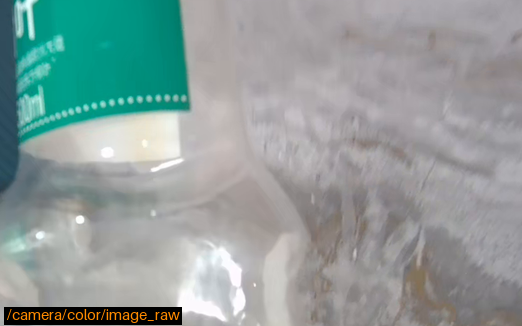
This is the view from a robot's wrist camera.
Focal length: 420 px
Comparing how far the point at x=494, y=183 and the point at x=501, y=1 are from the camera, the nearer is the point at x=494, y=183.
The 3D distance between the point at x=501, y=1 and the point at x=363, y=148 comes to 5.4 inches.
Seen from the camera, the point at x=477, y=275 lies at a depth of 9.6 inches.
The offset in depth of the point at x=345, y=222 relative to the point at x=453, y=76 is -1.8 inches.
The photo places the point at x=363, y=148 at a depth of 10.9 inches.
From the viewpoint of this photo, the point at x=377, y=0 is 13.0 inches away.
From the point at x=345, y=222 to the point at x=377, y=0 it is 6.3 inches.
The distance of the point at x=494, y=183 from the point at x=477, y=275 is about 2.1 inches.
